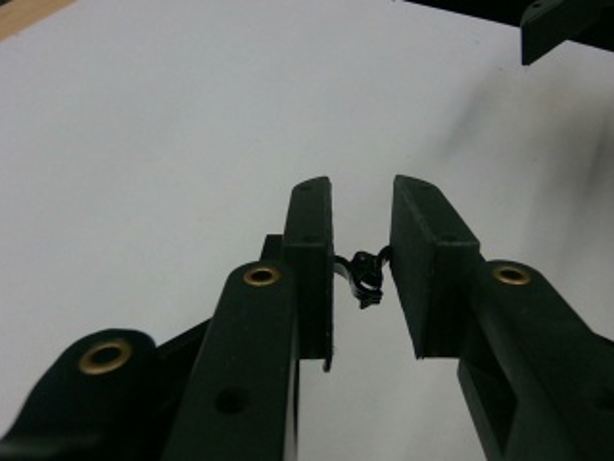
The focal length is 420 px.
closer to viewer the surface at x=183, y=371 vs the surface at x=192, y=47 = the surface at x=183, y=371
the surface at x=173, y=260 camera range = 8.9 in
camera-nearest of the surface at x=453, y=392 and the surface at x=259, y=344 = the surface at x=259, y=344
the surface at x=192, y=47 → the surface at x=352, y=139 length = 6.6 in
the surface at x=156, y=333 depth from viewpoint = 7.9 in
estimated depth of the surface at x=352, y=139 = 10.6 in
